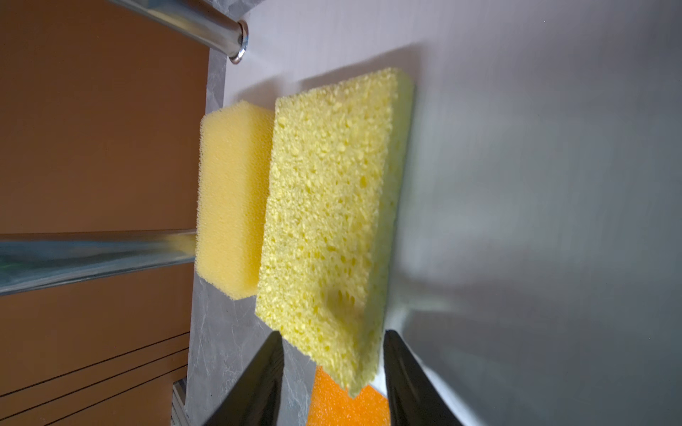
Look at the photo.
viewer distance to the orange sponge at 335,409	7.2 inches
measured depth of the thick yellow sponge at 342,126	4.1 inches
